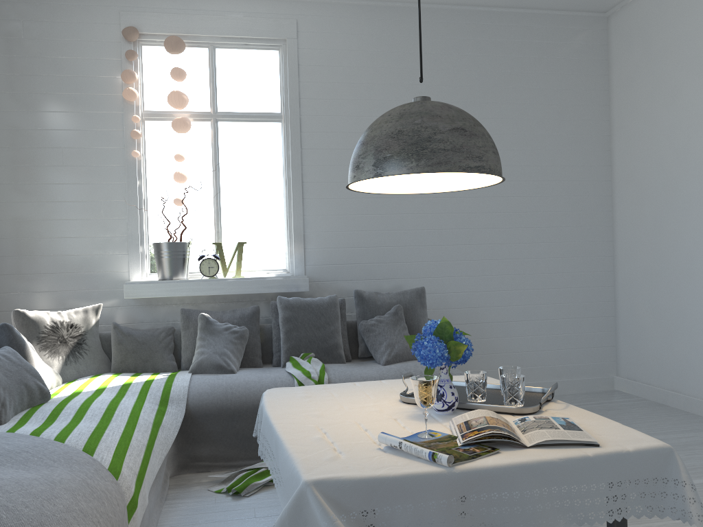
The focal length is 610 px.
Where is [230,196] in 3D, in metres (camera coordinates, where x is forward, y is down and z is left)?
(5.35, -0.69, 1.07)

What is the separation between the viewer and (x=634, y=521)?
117 inches

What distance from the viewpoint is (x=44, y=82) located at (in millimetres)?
4993

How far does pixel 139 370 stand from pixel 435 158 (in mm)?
3391

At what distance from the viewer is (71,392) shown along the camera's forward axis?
3.84m

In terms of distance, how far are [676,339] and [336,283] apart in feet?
9.66

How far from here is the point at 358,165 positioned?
2.19 meters

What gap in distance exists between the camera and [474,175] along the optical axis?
2.50m

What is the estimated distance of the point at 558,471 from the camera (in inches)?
67.8

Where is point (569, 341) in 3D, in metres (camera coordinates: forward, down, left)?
(5.90, 0.65, -2.11)

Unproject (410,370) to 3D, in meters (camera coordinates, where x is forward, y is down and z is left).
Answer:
(4.40, 0.70, -0.43)

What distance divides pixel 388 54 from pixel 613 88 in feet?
7.32

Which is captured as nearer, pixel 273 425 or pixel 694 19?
pixel 273 425

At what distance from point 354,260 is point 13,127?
119 inches

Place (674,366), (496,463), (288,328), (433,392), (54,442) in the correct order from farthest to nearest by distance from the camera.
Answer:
(674,366) → (288,328) → (54,442) → (433,392) → (496,463)

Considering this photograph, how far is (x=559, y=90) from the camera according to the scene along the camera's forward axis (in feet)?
19.2

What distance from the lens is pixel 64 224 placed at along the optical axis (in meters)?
5.03

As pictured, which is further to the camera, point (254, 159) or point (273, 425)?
point (254, 159)

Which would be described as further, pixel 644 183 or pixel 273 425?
pixel 644 183

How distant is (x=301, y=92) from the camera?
540cm

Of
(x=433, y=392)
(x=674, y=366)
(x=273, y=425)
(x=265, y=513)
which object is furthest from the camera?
(x=674, y=366)

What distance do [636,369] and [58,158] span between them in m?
5.45

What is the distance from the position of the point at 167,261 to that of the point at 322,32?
2.45m
